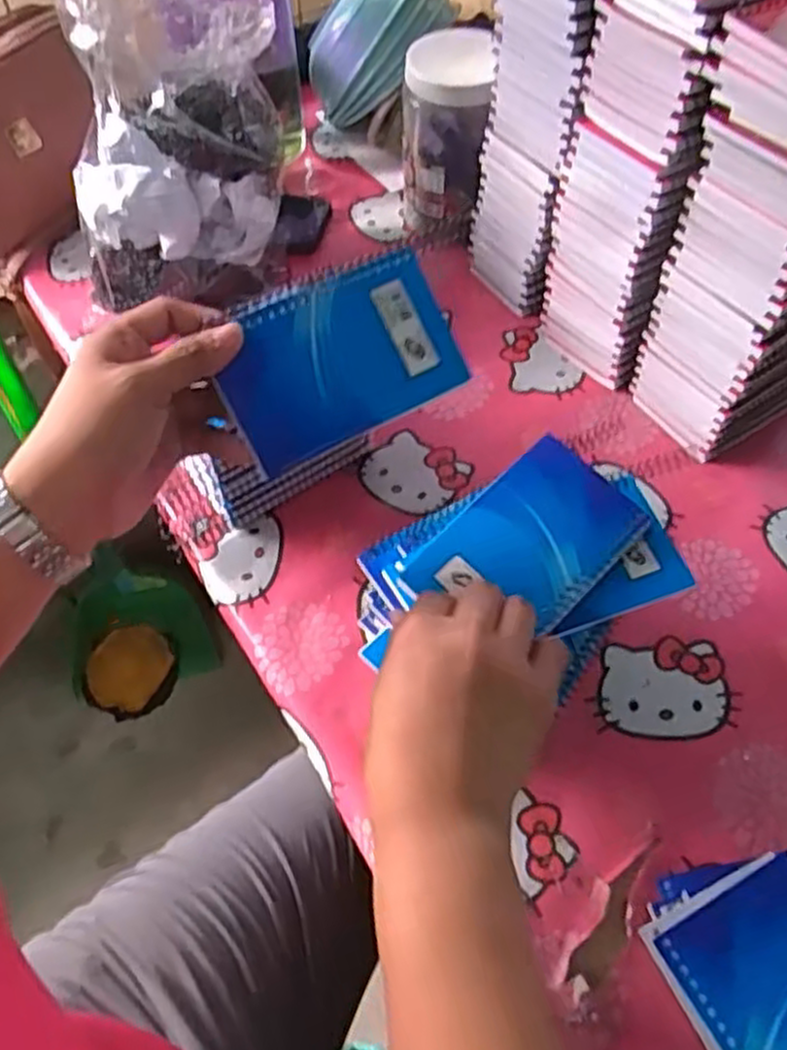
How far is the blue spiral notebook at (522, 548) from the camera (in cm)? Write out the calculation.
Edges: (555, 439), (405, 602)
True size ≈ 12.8 cm
Apparent size = √((555 - 405)² + (602 - 439)²) = 222 px
Focal length ≈ 770 px
Depth = focal length × true size / apparent size = 770 × 12.8 / 222 = 44.4 cm
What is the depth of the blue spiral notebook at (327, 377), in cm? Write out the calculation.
Edges: (224, 407), (437, 302)
True size ≈ 12.6 cm
Apparent size = √((437 - 224)² + (407 - 302)²) = 237 px
Depth = focal length × true size / apparent size = 770 × 12.6 / 237 = 40.9 cm
